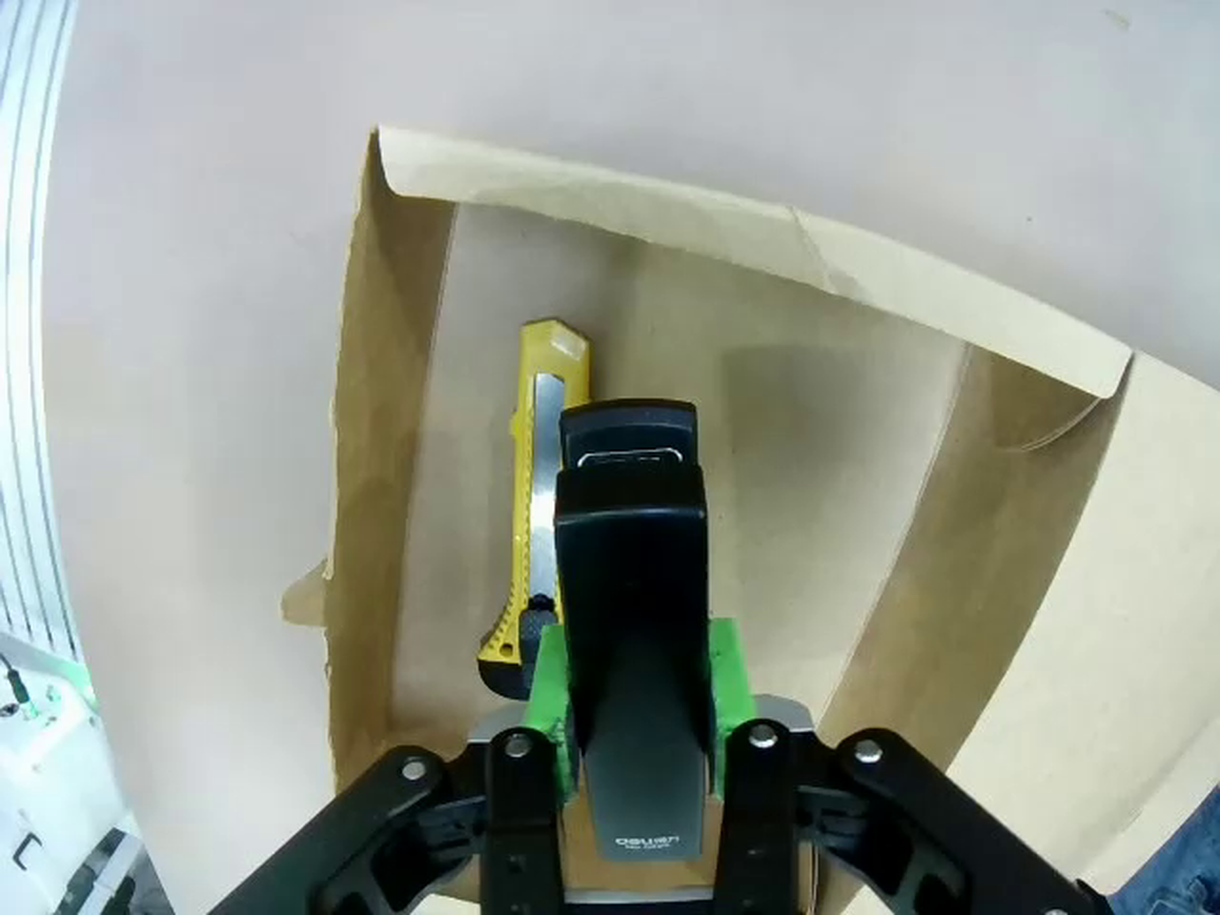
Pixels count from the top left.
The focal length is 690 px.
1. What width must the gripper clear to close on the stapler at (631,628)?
About 2.5 cm.
